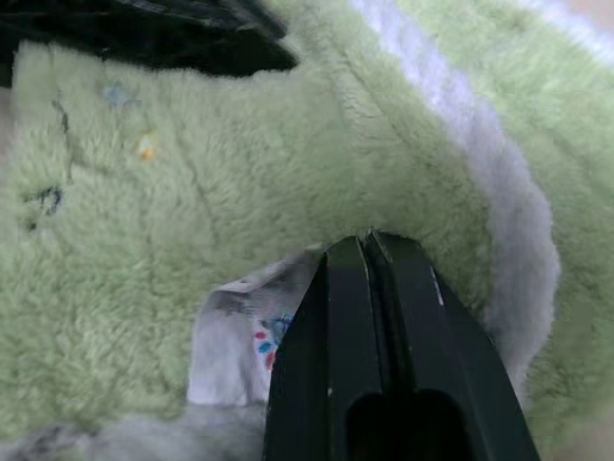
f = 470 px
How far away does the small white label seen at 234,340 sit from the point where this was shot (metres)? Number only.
0.081

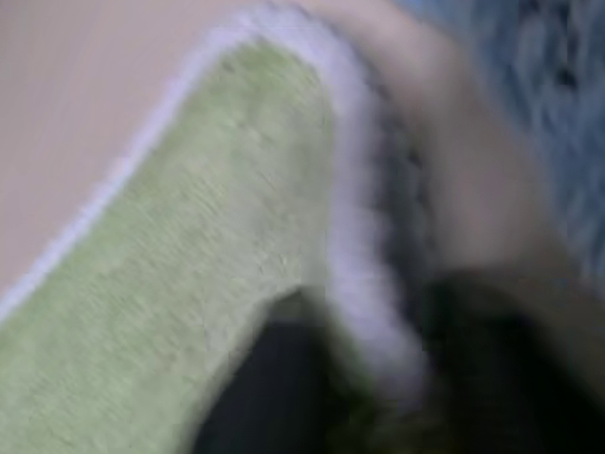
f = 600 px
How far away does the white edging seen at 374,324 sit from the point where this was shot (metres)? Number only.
0.076

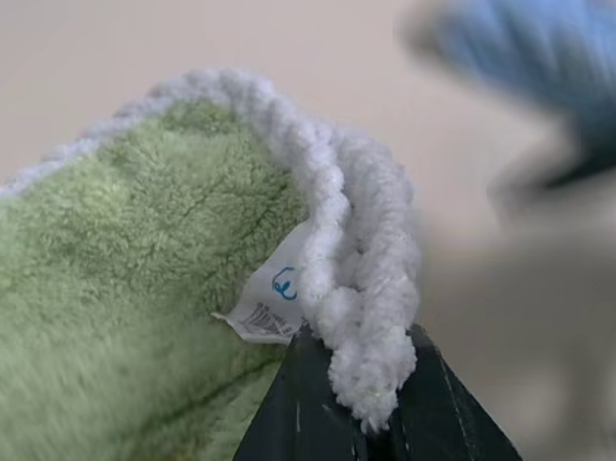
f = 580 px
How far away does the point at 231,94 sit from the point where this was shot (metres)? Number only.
0.122

